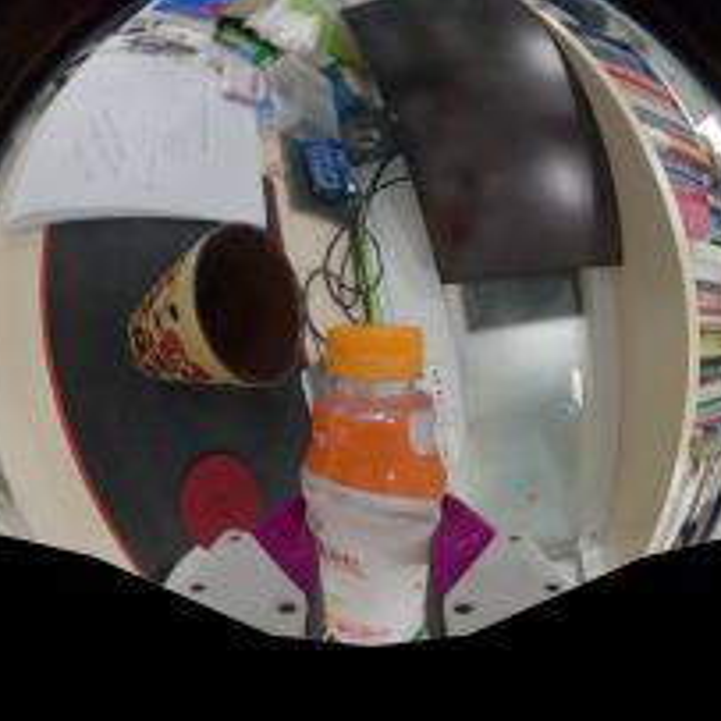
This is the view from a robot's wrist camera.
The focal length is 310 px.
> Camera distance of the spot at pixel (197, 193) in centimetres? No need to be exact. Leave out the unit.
22
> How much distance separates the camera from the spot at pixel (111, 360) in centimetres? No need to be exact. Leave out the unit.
16
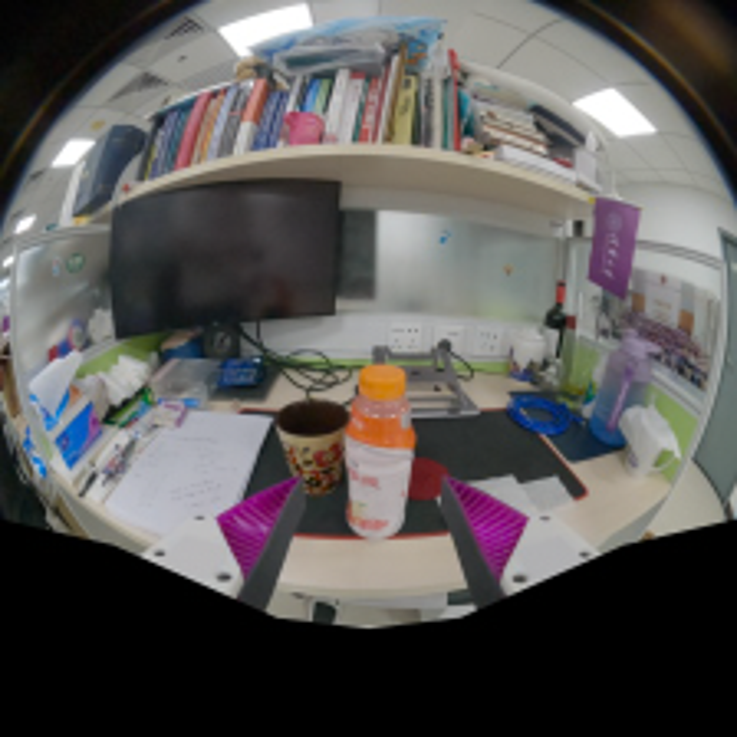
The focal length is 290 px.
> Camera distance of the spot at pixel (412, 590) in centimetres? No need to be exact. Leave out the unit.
23
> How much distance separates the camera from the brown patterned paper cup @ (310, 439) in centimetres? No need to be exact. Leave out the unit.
30
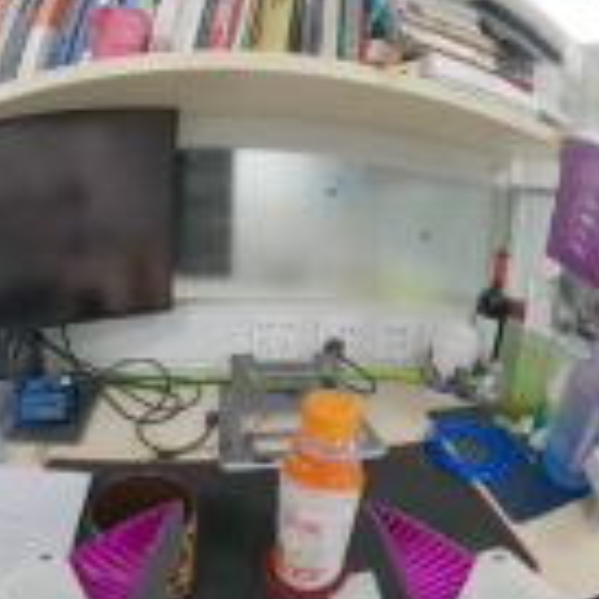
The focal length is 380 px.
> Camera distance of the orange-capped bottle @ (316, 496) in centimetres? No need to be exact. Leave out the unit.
23
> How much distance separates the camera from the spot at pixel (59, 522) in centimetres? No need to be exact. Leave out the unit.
30
